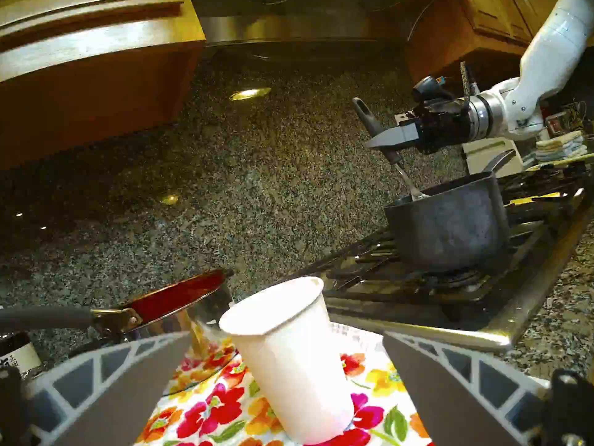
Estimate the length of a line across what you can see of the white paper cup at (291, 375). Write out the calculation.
Real size ≈ 12.8 cm
Opposite edges: (267, 288), (311, 444)
Size in pixels = √((311 - 267)² + (444 - 288)²) = 162 px
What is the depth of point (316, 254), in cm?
81.4
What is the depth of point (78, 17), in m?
0.318
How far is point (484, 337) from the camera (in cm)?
24.5
